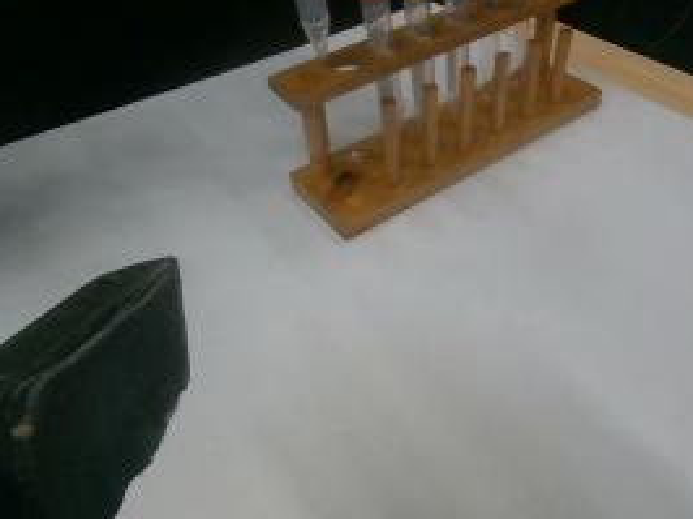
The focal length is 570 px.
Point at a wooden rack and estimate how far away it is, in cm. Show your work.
Pixel: (360, 181)
Edges: (419, 38), (470, 172)
Span in pixels = √((470 − 419)² + (172 − 38)²) = 143 px
Actual span ≈ 9.2 cm
Depth = focal length × actual span ÷ span in pixels = 570 × 9.2 ÷ 143 = 36.7 cm
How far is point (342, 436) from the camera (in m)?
0.255
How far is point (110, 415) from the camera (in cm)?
6.8
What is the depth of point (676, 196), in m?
0.364
